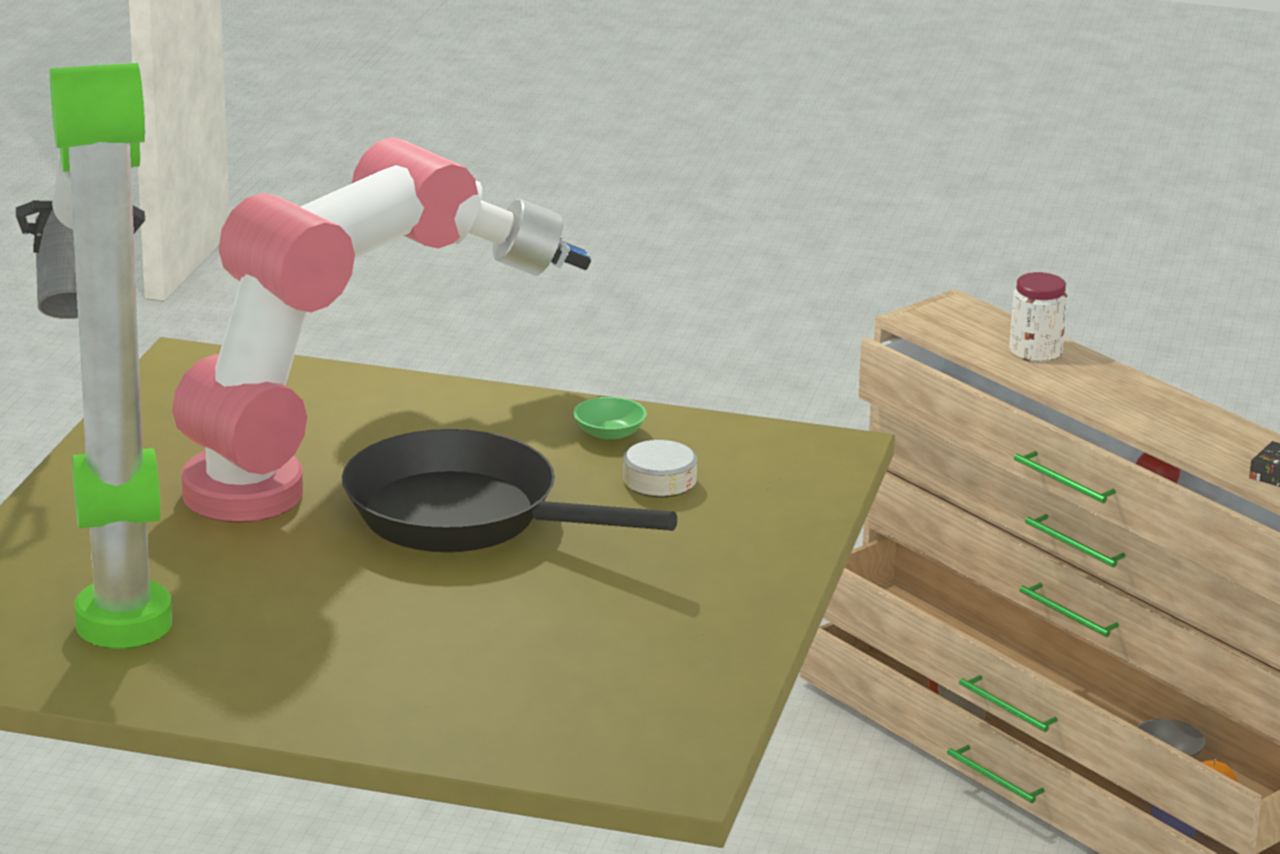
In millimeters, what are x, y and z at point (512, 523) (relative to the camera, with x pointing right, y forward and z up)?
(-141, 3604, -107)

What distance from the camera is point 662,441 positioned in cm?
378.4

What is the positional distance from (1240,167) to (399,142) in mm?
3502

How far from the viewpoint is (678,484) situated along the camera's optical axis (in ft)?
12.231

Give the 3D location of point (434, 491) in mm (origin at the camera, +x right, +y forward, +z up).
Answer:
(-235, 3728, -74)

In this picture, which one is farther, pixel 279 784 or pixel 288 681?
pixel 279 784

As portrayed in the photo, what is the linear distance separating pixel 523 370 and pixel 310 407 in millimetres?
2129

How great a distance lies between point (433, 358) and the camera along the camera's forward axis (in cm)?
608.5

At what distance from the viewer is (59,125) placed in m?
3.087

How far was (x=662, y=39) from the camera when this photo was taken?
7.681m

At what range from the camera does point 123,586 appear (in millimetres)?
3393

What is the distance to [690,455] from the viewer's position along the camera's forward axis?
3753 millimetres

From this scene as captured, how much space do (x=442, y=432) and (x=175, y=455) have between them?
0.316 metres

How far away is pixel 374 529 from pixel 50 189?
334.1 cm

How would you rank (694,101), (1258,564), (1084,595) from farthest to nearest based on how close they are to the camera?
(694,101) → (1084,595) → (1258,564)

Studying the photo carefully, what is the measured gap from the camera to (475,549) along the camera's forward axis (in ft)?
11.850

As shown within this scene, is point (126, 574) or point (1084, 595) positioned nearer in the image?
point (126, 574)
